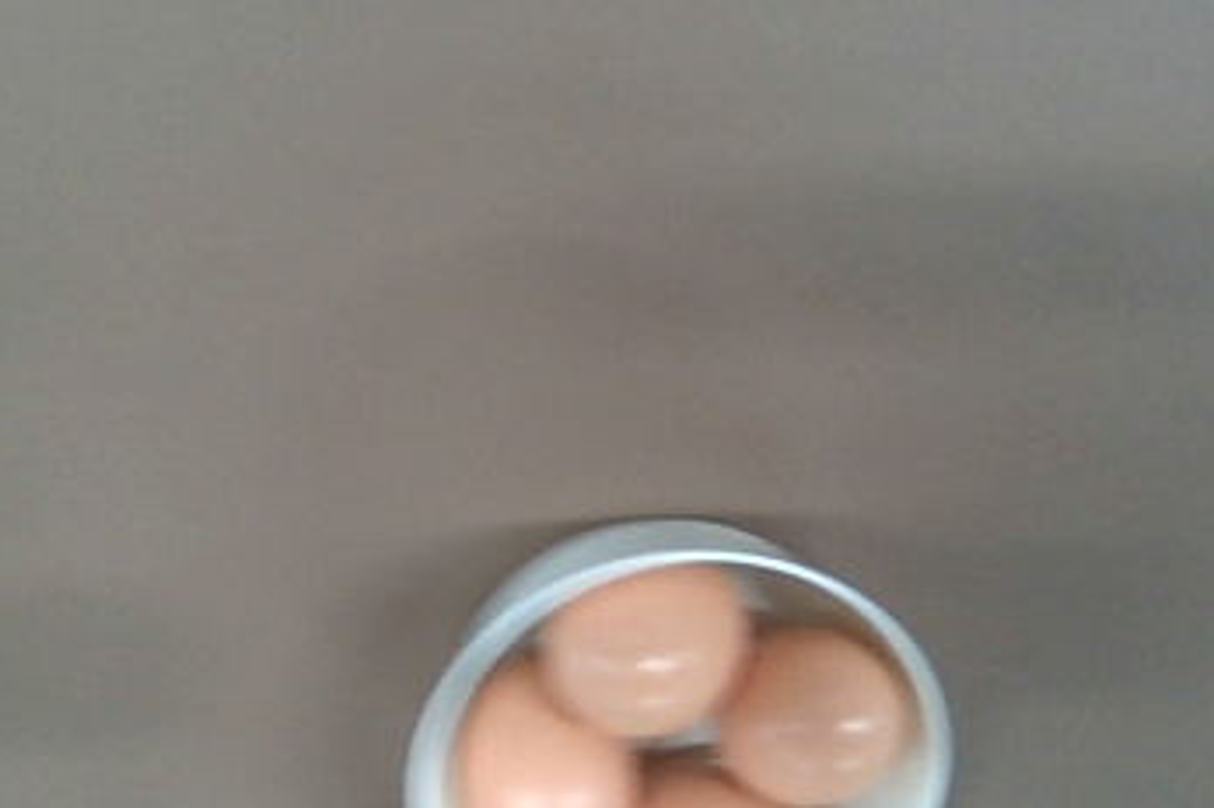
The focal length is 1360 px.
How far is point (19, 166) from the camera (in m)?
0.276
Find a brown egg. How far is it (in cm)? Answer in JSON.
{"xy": [547, 785], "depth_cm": 29.8}
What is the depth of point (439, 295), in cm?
29.4
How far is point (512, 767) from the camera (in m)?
0.300
